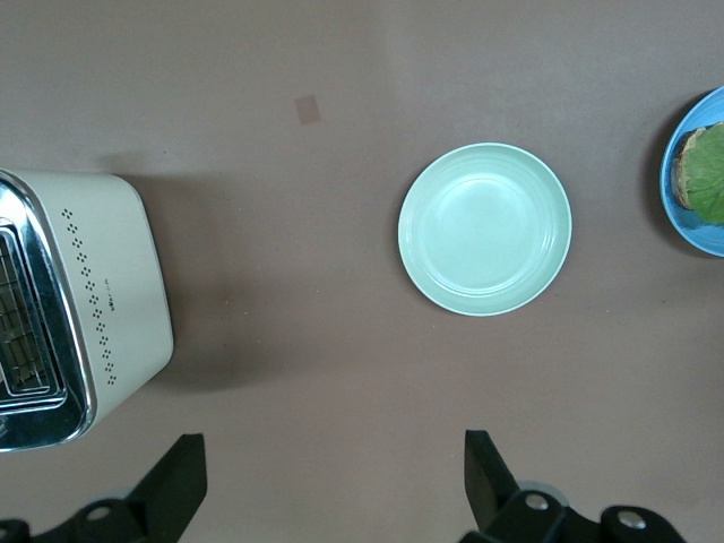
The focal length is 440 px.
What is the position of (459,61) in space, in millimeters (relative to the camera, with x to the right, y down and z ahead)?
(106, -242, 492)

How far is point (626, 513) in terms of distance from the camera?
96 millimetres

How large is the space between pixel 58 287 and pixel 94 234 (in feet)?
0.227

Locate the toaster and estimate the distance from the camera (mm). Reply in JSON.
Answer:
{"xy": [79, 299], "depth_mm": 381}

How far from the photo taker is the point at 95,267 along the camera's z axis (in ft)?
1.336

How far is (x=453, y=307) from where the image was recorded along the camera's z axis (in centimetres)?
52.9

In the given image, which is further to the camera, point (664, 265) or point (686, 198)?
point (664, 265)

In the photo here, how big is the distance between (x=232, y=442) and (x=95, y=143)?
41.5 centimetres

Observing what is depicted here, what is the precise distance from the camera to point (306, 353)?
0.562m

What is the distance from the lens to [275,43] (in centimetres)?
49.2

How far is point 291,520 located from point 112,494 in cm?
25.2

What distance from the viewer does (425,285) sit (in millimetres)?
525

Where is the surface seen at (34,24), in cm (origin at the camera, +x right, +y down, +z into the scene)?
(-37.3, -28.4, 49.2)

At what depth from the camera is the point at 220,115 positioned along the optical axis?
1.666 ft

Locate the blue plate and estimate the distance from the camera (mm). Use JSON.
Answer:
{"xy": [678, 215], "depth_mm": 507}

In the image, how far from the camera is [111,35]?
1.618 ft

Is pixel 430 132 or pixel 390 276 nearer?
pixel 430 132

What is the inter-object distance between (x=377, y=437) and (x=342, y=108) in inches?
16.44

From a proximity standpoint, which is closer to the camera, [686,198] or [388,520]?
[686,198]

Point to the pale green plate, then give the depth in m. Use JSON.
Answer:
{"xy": [484, 230], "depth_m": 0.520}
